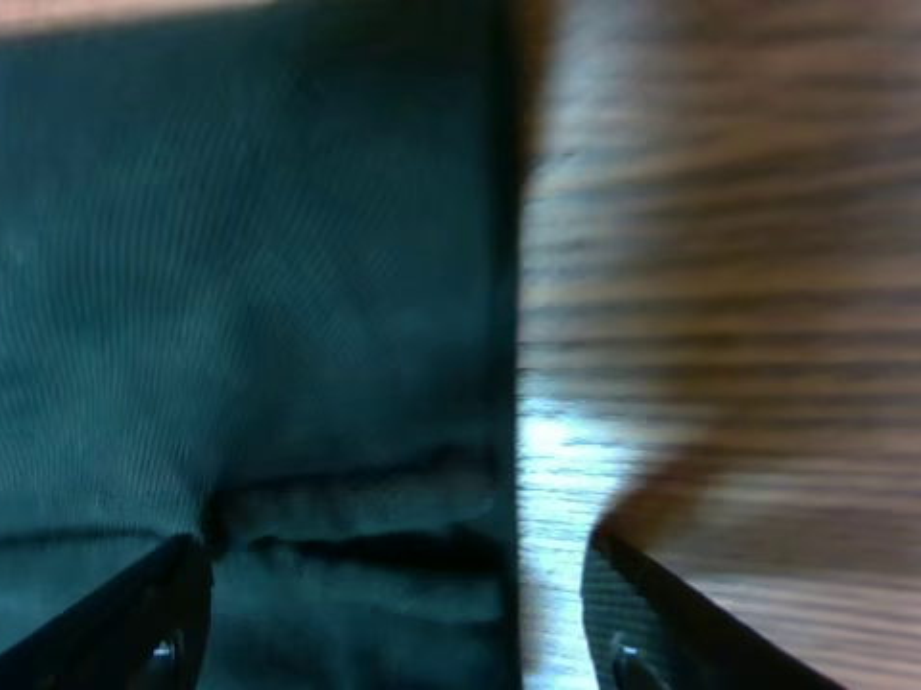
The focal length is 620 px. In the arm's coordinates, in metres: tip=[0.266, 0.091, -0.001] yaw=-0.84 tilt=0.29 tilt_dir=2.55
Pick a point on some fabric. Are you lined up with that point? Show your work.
Fabric: at (152, 238)
Where the gripper would land: (404, 543)
Error right in the picture ≈ -0.038 m
Error up in the picture ≈ 0.047 m
Picture right, in the arm's axes = (cos(yaw), sin(yaw)) = (cos(-0.84), sin(-0.84)) = (0.667, -0.745)
Picture up, in the arm's axes = (-sin(yaw), cos(yaw)) = (0.745, 0.667)
Move = error right · picture right + error up · picture up = -0.038 · (0.667, -0.745) + 0.047 · (0.745, 0.667) = (0.010, 0.060) m
Target = tip + move = (0.266, 0.091) + (0.010, 0.060) = (0.276, 0.151) m
Length of the move = √(0.010² + 0.060²) = 0.061 m
Lined up (within 0.02 m)? 0.061 ≥ 0.02, so no
